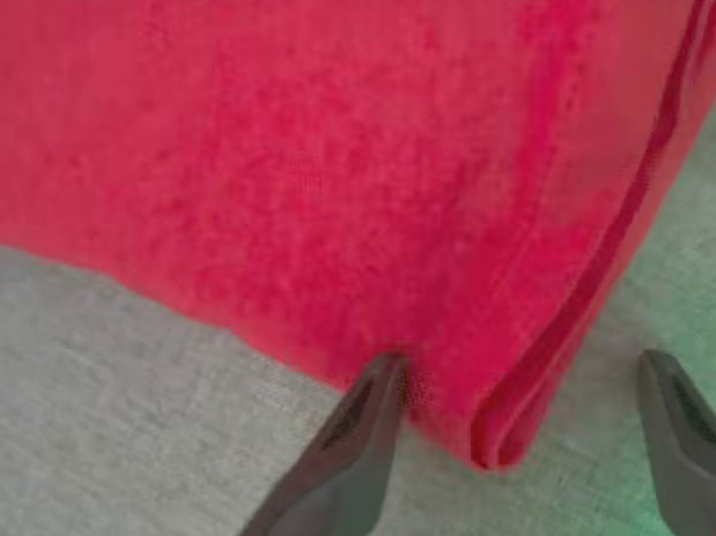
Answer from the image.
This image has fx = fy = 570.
point x=536, y=42 vs point x=125, y=257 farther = point x=125, y=257
depth of point x=87, y=72 (inches) = 4.6
point x=650, y=287 z distance from camera (inches) = 3.9
point x=545, y=400 camera depth (inches) = 3.8
range to point x=122, y=142 (inches) = 4.5
